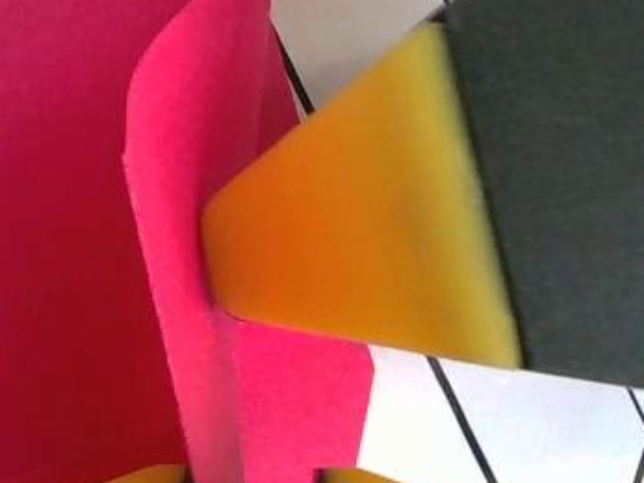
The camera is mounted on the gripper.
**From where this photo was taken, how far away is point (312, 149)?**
3.2 inches

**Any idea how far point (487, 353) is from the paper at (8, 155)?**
2.9 inches

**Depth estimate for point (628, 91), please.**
2.5 inches

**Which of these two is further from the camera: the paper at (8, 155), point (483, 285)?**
the paper at (8, 155)

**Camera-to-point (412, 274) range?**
3.0 inches

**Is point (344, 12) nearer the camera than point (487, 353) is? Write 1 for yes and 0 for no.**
0

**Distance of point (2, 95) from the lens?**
4.1 inches

